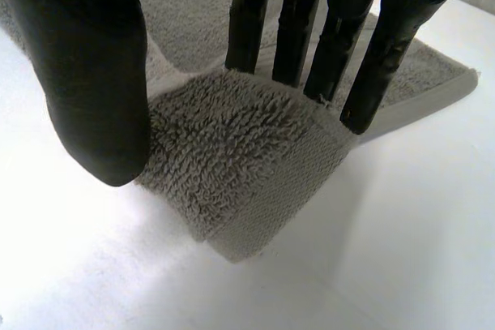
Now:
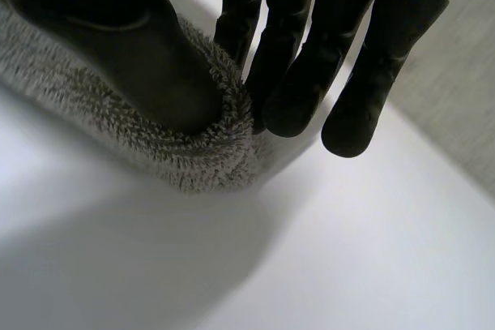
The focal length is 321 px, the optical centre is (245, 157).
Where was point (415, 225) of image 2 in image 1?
[465, 116]
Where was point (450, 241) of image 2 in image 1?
out of view
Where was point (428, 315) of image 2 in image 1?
[486, 203]
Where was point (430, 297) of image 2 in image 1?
[488, 186]
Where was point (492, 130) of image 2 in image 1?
out of view
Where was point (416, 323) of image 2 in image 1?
[471, 214]
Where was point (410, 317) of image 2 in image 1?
[463, 209]
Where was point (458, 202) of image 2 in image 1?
out of view
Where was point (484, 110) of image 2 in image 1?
out of view
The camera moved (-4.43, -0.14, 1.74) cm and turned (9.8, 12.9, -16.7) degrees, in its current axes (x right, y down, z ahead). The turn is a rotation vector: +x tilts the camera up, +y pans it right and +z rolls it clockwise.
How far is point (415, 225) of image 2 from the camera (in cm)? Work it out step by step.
In image 1: (465, 116)
Lens distortion: small
Without the rotation = (465, 116) rotated by (-9.8, -12.9, 16.7) degrees = (368, 220)
Parallax in x = 368 - 415 = -47 px
Pixels from centre = 368 - 245 = 123 px
Depth = (focal length * move right - pixels from centre * move ahead) / parallax = (321 * (-4.43) - 123 * 1.74) / (-47) = (-1422.03 - 214.02) / (-47) = -1636.05 / (-47) = 34.8 cm
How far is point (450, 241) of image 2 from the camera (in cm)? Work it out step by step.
In image 1: out of view, so can't triangulate
Estimated depth ≈ 36.7 cm
